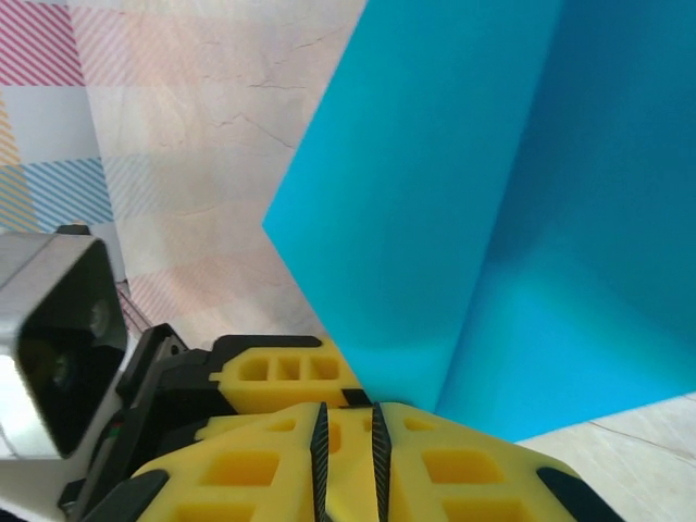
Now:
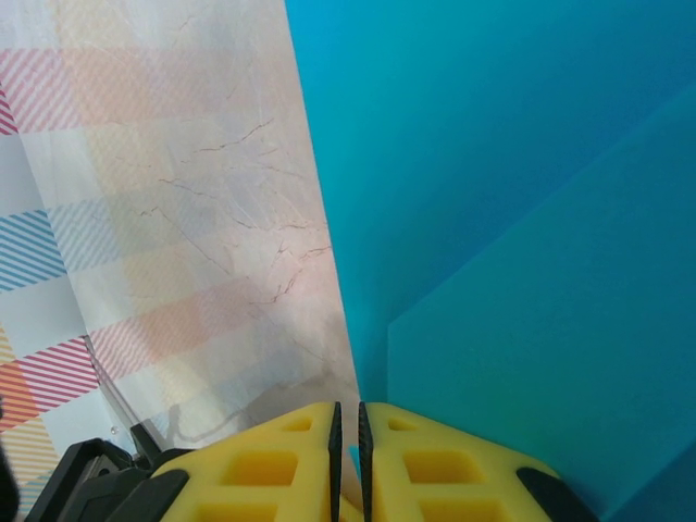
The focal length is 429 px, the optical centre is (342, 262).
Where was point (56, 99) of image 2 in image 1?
[143, 38]
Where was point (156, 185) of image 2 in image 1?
[244, 94]
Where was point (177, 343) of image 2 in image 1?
[238, 246]
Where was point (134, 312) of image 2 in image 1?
[192, 232]
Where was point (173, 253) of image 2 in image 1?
[251, 156]
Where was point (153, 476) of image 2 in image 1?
on the gripper
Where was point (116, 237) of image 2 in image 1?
[187, 159]
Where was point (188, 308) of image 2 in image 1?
[257, 205]
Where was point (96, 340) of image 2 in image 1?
[136, 282]
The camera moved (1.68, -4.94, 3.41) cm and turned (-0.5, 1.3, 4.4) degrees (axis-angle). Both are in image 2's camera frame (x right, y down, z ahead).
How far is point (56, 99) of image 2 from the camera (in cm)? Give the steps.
In image 1: (143, 38)
Lens distortion: small
Without the rotation = (143, 38) rotated by (0.5, -1.3, -4.4) degrees = (113, 47)
Shift in x = 113 - 56 = 57 px
Pixels from centre = 113 - 342 = -229 px
Depth = (focal length × move right - pixels from centre × move ahead) / shift = (429 × 1.68 - (-229) × 3.41) / 57 = (720.72 - (-780.89)) / 57 = 1501.61 / 57 = 26.3 cm
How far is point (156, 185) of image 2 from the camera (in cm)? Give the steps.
In image 1: (244, 94)
Lens distortion: small
Without the rotation = (244, 94) rotated by (0.5, -1.3, -4.4) degrees = (220, 97)
Shift in y = 97 - 185 = -88 px
Pixels from centre = 97 - 262 = -165 px
Depth = (focal length × move down - pixels from centre × move ahead) / shift = (429 × (-4.94) - (-165) × 3.41) / (-88) = (-2119.26 - (-562.65)) / (-88) = -1556.61 / (-88) = 17.7 cm
